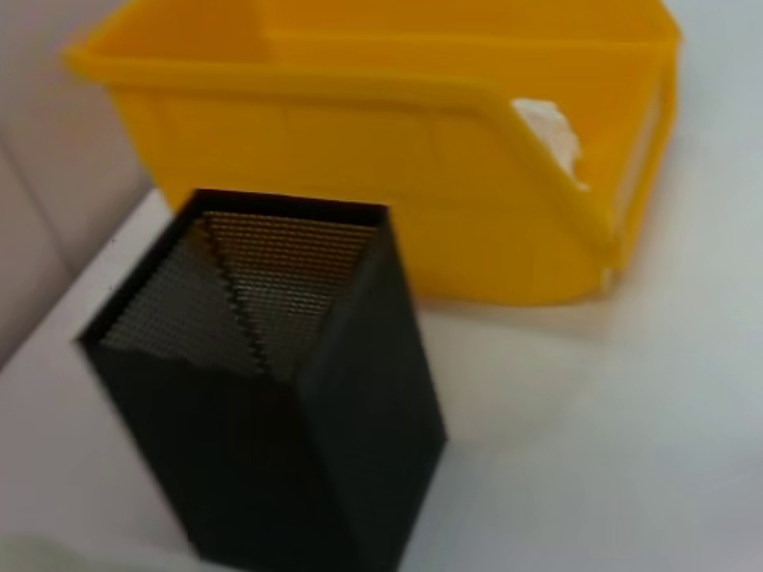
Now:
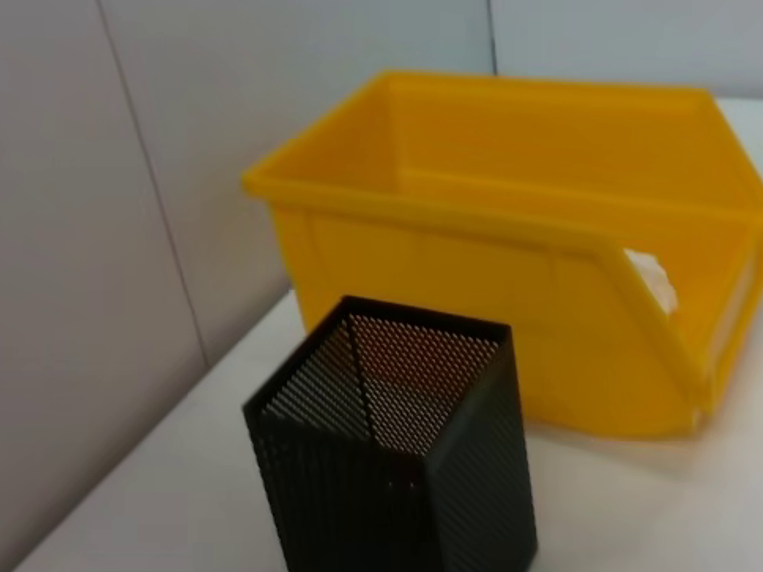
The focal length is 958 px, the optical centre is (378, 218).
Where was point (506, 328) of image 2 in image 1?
[383, 209]
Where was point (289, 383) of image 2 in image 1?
[132, 305]
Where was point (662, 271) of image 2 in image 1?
[562, 118]
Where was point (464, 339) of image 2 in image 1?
[337, 227]
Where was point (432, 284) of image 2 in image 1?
[305, 161]
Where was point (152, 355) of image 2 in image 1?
[1, 273]
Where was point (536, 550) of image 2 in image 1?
[446, 441]
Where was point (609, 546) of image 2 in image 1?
[522, 426]
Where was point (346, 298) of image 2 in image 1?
[198, 193]
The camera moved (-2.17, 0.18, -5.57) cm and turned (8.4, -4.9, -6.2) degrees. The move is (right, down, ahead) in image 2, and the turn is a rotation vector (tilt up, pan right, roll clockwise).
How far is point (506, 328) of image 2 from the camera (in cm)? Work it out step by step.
Match in image 1: (383, 209)
Lens distortion: small
With the camera's turn undone = (383, 209) rotated by (-8.4, 4.9, 6.2) degrees = (459, 355)
Disparity in x = 459 - 506 = -47 px
Pixels from centre = 459 - 378 = 81 px
Depth = (focal length × move right - pixels from centre × move ahead) / disparity = (958 × (-2.17) - 81 × (-5.57)) / (-47) = (-2078.86 - (-451.17)) / (-47) = -1627.69 / (-47) = 34.6 cm
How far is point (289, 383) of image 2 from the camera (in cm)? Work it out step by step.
Match in image 1: (132, 305)
Lens distortion: small
With the camera's turn undone = (132, 305) rotated by (-8.4, 4.9, 6.2) degrees = (198, 423)
Disparity in x = 198 - 289 = -91 px
Pixels from centre = 198 - 378 = -180 px
Depth = (focal length × move right - pixels from centre × move ahead) / disparity = (958 × (-2.17) - (-180) × (-5.57)) / (-91) = (-2078.86 - 1002.6) / (-91) = -3081.46 / (-91) = 33.9 cm
